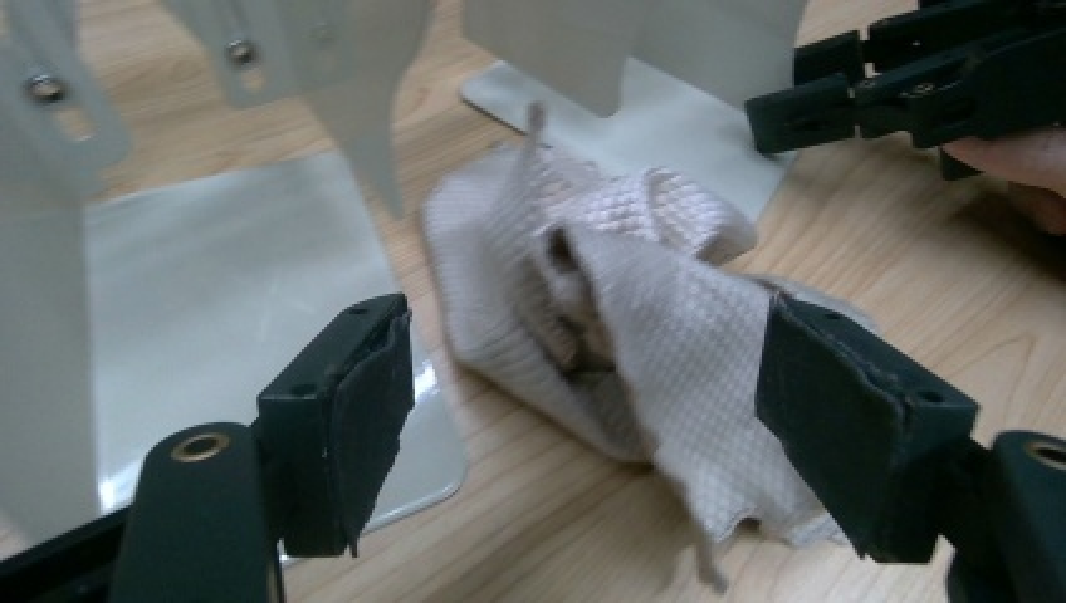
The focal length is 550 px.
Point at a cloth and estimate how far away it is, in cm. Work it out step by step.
Position in the image: (579, 340)
Opposite edges: (583, 437), (743, 219)
Span in the image = sqrt((743 - 583)^2 + (437 - 219)^2) = 270 px
Actual span: about 7.5 cm
Distance from the camera = focal length * actual span / span in the image = 550 * 7.5 / 270 = 15.3 cm
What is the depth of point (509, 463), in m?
0.148
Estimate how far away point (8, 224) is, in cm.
17.1
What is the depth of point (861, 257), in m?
0.212
